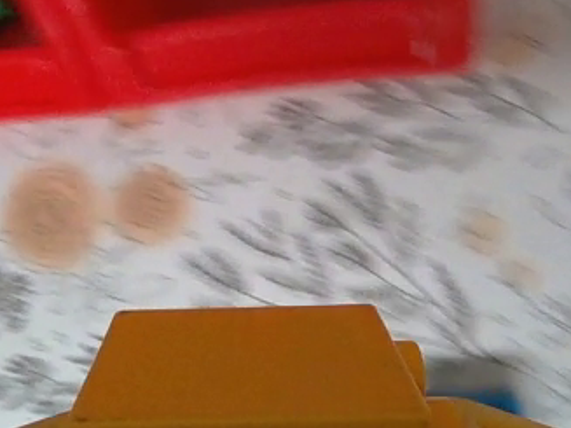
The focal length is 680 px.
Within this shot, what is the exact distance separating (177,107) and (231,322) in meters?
0.179

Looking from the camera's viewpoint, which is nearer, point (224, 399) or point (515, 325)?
point (224, 399)

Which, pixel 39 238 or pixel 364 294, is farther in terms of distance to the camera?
pixel 39 238

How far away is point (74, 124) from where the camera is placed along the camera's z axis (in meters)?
0.263

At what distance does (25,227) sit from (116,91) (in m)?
0.080

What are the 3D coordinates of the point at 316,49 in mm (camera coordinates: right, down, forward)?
(9, -50, 207)

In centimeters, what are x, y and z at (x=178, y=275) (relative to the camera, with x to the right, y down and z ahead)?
(-4.0, 2.2, 25.3)

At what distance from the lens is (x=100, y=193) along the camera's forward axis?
0.854ft

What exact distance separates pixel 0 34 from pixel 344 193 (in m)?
0.152

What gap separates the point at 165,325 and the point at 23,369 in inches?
7.97

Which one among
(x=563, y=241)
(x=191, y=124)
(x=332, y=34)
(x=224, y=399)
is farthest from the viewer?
(x=191, y=124)

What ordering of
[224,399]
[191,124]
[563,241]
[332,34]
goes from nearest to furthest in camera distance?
[224,399], [332,34], [563,241], [191,124]

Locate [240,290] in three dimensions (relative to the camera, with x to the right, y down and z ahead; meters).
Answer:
(-0.017, 0.028, 0.248)

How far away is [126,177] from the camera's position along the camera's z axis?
0.847 ft

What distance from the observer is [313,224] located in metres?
0.244

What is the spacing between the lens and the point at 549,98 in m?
0.230

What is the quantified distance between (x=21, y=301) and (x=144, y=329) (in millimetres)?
200

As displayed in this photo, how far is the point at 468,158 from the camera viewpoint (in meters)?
0.234

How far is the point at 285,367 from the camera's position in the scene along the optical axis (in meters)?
0.077

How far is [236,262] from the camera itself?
0.816 ft

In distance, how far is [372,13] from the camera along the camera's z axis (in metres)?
0.197

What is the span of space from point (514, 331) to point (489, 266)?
2.2cm

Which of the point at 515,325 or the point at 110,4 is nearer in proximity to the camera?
the point at 110,4
